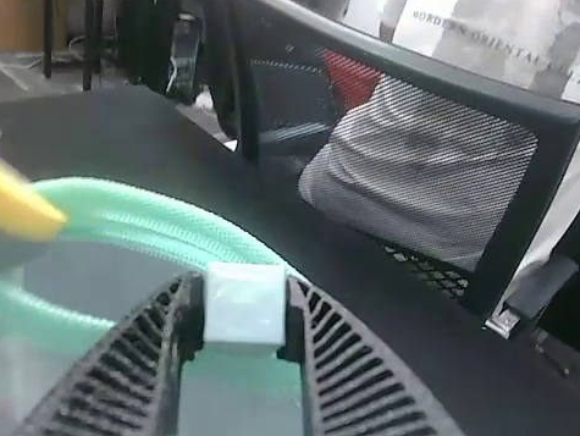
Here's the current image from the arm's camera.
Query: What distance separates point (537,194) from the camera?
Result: 549 mm.
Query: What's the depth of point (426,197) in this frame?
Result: 655 mm.
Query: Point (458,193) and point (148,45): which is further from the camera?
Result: Point (148,45).
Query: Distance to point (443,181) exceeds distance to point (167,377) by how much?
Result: 536 mm.
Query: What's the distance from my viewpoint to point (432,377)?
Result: 388 mm.
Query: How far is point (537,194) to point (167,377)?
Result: 524 mm.
